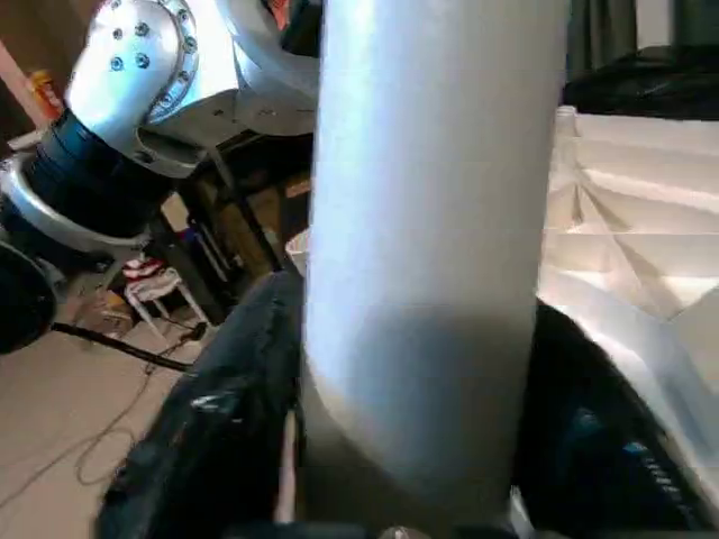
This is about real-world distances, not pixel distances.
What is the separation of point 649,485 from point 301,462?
0.055 metres

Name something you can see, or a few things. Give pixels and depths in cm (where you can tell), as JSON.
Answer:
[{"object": "leg", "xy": [428, 224], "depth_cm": 6.7}, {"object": "ribbed underside", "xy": [629, 224]}]

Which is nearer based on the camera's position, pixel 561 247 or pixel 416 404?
pixel 416 404

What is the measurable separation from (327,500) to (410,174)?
0.198ft

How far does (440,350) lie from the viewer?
7.2 cm

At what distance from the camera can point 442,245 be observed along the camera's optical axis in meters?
0.068

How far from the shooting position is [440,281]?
0.227 ft

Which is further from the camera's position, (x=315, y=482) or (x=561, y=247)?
(x=561, y=247)

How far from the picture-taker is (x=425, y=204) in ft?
0.220

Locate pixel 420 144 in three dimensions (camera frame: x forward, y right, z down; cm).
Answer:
(6.6, 0.9, -1.8)

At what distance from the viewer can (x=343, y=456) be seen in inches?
3.03

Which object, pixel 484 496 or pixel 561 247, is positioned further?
pixel 561 247

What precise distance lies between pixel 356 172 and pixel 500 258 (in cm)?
2.7

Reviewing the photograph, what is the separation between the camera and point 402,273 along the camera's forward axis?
69 mm

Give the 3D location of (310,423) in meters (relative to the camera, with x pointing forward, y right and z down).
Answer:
(0.079, -0.008, 0.028)

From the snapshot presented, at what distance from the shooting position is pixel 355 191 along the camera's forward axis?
71 millimetres

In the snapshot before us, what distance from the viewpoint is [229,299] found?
2.699 m

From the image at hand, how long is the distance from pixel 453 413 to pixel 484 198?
36mm
